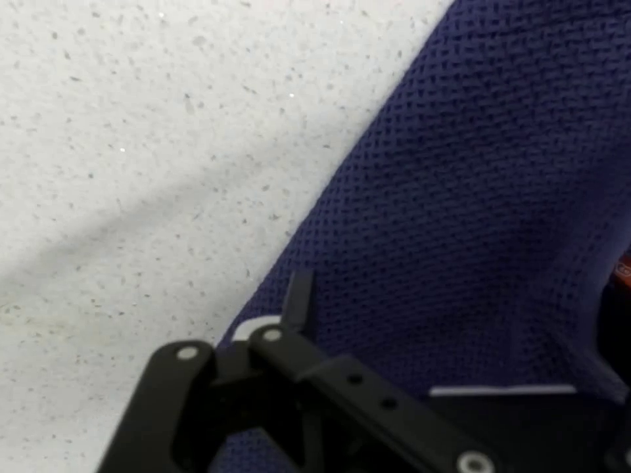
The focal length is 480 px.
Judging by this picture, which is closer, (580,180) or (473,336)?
(580,180)

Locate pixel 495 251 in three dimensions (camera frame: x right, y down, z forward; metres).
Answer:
(0.073, 0.006, 0.190)

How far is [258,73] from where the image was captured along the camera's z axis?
186mm

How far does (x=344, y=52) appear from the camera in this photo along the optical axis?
179 mm

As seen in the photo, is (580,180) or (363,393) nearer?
(363,393)

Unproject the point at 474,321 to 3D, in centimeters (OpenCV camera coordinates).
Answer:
(6.8, 3.7, 20.1)

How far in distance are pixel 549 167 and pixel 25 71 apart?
0.672ft

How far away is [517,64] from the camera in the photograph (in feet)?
0.540

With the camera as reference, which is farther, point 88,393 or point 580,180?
point 88,393

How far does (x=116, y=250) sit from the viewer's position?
223mm

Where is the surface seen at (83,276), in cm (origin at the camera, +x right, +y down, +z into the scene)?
(-10.6, 1.8, 23.0)

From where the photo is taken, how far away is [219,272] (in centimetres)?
22.3

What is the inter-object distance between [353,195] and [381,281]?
0.123 ft

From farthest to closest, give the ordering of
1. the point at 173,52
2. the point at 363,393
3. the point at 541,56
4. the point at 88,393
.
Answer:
the point at 88,393 → the point at 173,52 → the point at 541,56 → the point at 363,393

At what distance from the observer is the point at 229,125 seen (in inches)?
7.67

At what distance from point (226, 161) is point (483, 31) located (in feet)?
0.361

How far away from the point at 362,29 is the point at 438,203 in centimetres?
7.1

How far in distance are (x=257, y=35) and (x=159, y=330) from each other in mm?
144

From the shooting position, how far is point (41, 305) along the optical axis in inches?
9.37

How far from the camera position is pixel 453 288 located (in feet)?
0.644

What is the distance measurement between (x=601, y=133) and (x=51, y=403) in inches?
11.39

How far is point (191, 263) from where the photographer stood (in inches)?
8.75

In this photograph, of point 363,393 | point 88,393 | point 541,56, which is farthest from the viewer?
point 88,393
